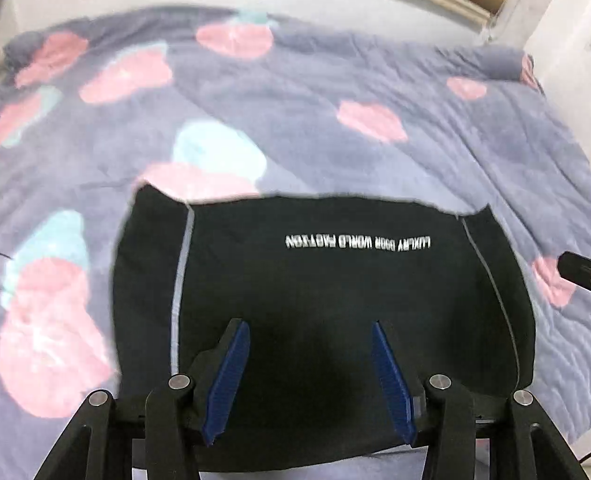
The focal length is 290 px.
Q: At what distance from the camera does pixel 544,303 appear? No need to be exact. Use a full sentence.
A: The range from the camera to pixel 544,303 is 15 in.
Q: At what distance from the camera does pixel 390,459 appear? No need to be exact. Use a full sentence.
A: The range from the camera to pixel 390,459 is 9 in.
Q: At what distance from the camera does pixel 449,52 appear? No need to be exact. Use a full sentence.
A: The range from the camera to pixel 449,52 is 28 in.
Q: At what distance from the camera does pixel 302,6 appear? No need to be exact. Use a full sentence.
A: The range from the camera to pixel 302,6 is 27 in.
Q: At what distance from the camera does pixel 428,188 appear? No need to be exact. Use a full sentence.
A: The range from the camera to pixel 428,188 is 19 in.
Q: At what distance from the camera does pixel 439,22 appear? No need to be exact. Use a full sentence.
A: The range from the camera to pixel 439,22 is 27 in.
